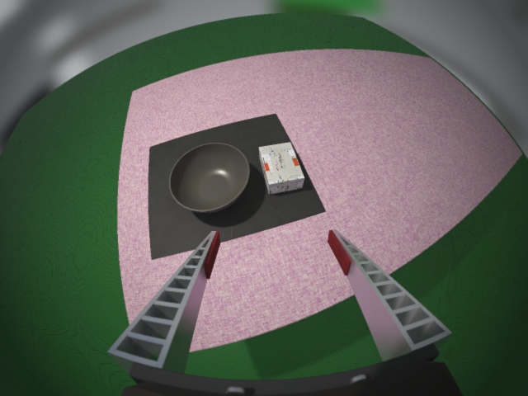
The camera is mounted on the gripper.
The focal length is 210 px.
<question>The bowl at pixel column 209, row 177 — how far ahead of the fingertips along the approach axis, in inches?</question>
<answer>approximately 13.0 in</answer>
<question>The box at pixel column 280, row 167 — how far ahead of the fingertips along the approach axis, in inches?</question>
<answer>approximately 11.7 in</answer>
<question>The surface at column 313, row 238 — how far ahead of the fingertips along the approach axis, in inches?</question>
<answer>approximately 8.7 in</answer>
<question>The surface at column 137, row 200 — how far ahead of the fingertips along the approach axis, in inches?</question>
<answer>approximately 11.7 in</answer>
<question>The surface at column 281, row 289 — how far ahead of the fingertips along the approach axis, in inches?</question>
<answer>approximately 5.9 in</answer>
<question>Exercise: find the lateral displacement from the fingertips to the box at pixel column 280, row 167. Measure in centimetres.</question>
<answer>right 3.2 cm</answer>
